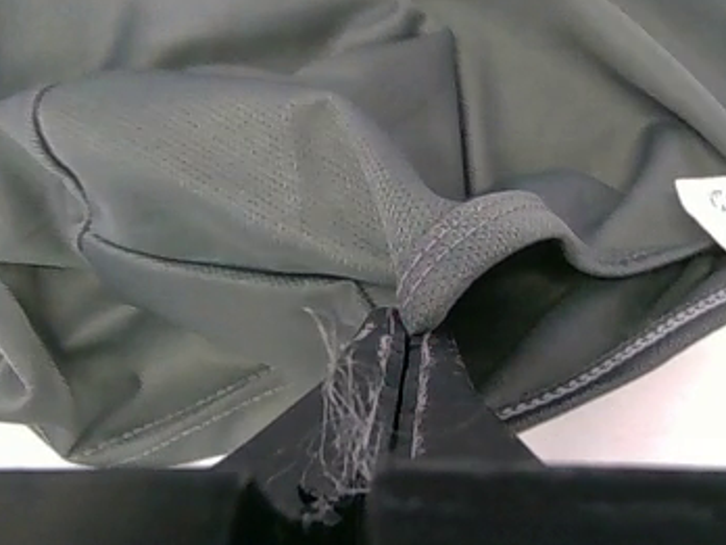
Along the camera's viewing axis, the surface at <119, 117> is 187mm out.
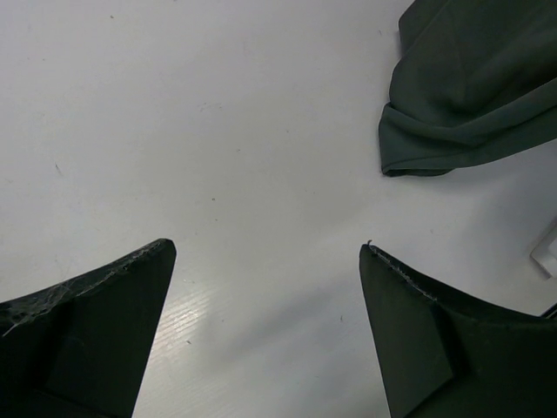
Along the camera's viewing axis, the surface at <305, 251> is 356mm out.
